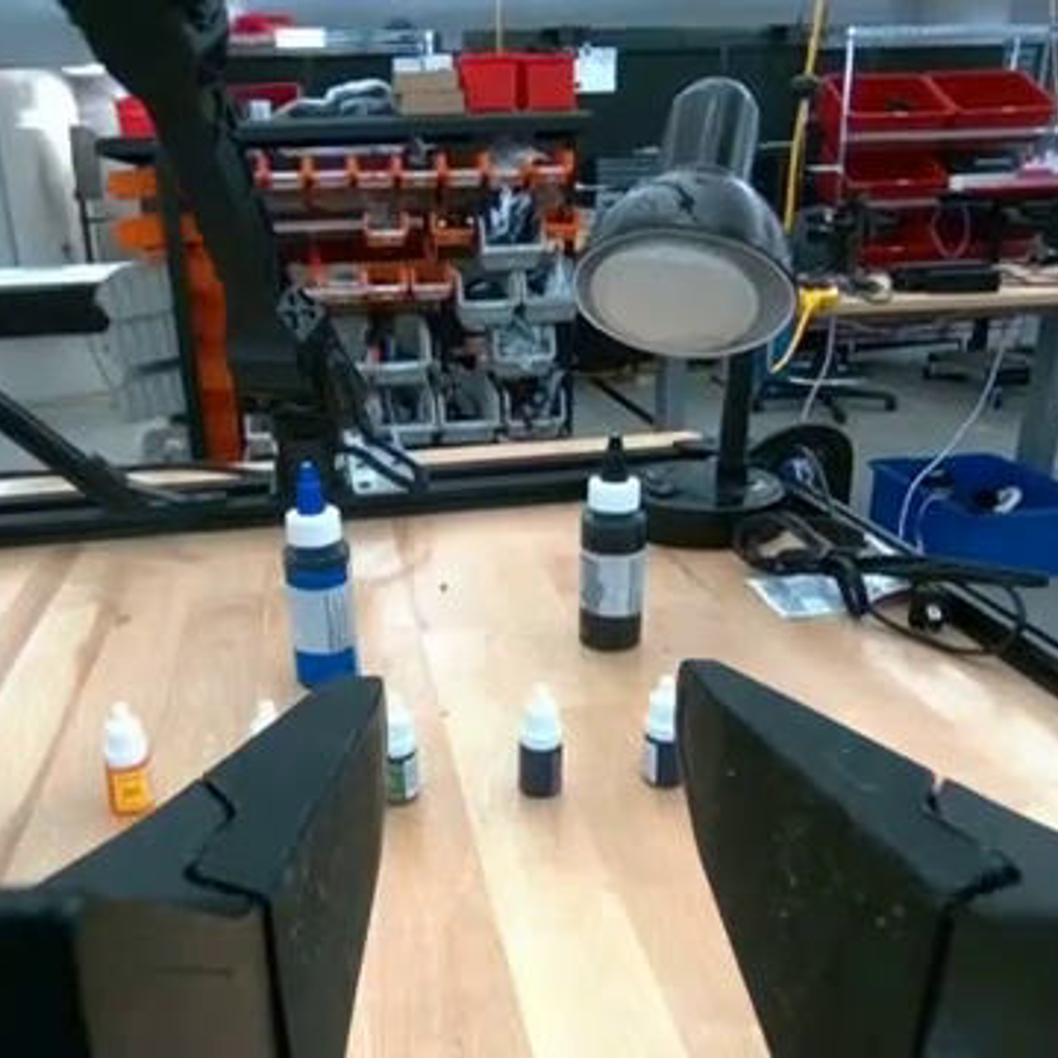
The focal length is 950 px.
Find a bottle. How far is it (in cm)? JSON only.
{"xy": [609, 518], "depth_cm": 51.4}
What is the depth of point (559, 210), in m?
2.36
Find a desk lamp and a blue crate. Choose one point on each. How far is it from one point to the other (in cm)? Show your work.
Desk lamp: at (683, 274), depth: about 53.4 cm
Blue crate: at (1041, 539), depth: about 230.2 cm
Difference across the image: about 133.5 cm
Depth difference = 230.2 - 53.4 = 176.8 cm
Straight-line distance = sqrt(difference across the image^2 + depth difference^2) = sqrt(133.5^2 + 176.8^2) = 221.5 cm
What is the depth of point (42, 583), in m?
0.67
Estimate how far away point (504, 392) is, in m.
2.52
